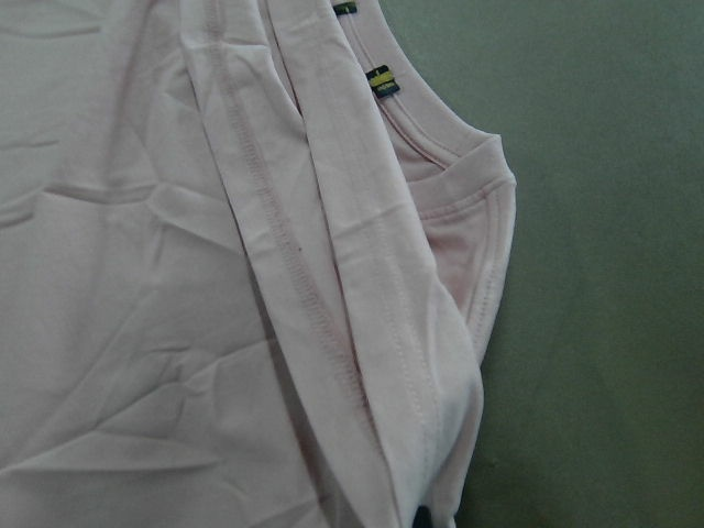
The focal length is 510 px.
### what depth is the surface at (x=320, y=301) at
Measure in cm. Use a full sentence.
From the viewpoint of this photo, the surface at (x=320, y=301) is 20.4 cm away.

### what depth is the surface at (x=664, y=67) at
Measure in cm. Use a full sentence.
From the viewpoint of this photo, the surface at (x=664, y=67) is 23.8 cm away.

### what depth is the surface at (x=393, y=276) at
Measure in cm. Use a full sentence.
From the viewpoint of this photo, the surface at (x=393, y=276) is 19.9 cm away.

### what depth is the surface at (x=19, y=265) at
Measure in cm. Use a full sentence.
From the viewpoint of this photo, the surface at (x=19, y=265) is 23.2 cm away.

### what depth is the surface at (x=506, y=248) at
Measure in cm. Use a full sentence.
From the viewpoint of this photo, the surface at (x=506, y=248) is 21.4 cm away.

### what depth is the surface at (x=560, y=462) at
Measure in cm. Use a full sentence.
From the viewpoint of this photo, the surface at (x=560, y=462) is 18.9 cm away.

